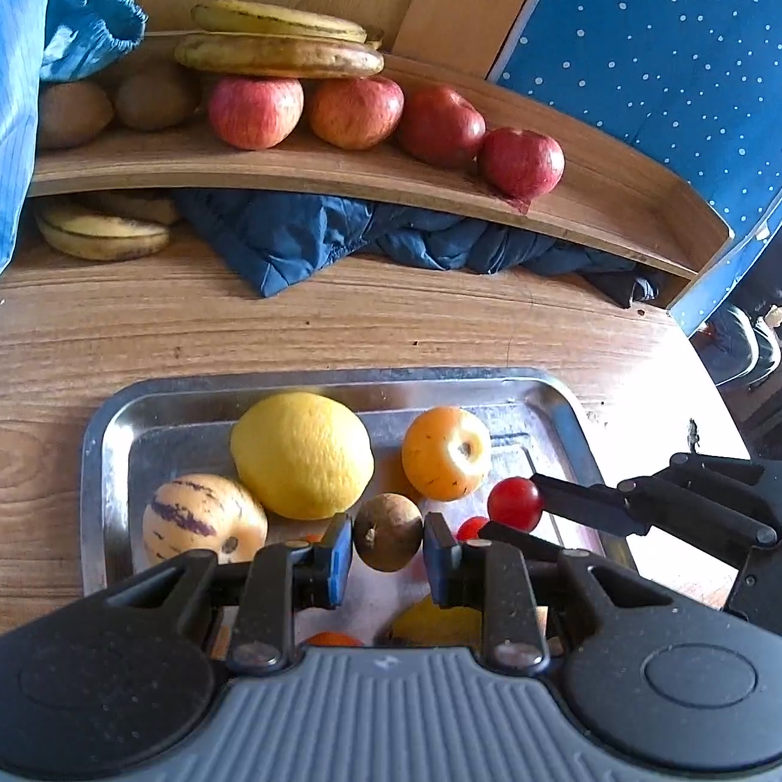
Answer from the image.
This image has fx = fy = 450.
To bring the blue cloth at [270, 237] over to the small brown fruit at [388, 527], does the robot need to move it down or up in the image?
Down.
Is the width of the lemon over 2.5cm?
Yes.
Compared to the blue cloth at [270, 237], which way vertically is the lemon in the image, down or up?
Down.
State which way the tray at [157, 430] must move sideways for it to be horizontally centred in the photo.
Right.
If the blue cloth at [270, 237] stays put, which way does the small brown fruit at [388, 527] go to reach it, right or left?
Left.
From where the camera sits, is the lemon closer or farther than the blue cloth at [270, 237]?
Closer.
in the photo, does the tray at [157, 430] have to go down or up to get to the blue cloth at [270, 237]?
Up.
